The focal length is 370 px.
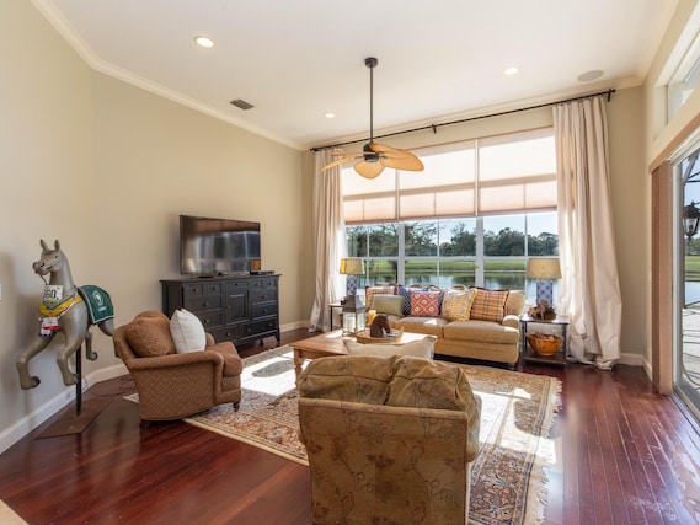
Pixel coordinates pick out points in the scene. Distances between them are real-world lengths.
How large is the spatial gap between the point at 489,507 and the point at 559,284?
3.53m

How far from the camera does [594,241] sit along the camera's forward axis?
430 centimetres

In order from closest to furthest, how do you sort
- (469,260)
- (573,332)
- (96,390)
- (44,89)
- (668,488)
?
(668,488) → (44,89) → (96,390) → (573,332) → (469,260)

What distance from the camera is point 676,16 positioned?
2.91 metres

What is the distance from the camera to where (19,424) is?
2761mm

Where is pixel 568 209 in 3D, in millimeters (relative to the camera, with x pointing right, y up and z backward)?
(2687, 648, -4459)

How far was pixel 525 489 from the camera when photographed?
6.74 ft

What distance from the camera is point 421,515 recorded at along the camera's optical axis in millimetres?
1568

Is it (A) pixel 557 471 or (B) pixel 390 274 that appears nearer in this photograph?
(A) pixel 557 471

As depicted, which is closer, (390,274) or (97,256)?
(97,256)

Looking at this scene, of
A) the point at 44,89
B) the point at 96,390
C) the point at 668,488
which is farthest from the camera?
the point at 96,390

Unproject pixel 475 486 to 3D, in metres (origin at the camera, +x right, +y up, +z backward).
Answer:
(0.72, -1.28, -2.09)

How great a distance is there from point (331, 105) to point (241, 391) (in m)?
3.72

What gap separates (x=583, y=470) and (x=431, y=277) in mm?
3664

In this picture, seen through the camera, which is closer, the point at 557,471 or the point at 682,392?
the point at 557,471

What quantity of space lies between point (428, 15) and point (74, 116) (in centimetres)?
342

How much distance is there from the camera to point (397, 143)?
5821mm

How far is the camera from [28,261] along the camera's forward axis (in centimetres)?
293

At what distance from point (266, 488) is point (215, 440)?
0.73 m

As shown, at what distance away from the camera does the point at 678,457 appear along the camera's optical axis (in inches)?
92.0

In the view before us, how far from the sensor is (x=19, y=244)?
9.29ft

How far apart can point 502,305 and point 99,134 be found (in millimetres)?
4978

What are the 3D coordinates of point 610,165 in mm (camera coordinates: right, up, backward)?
(3139, 1169, -4366)
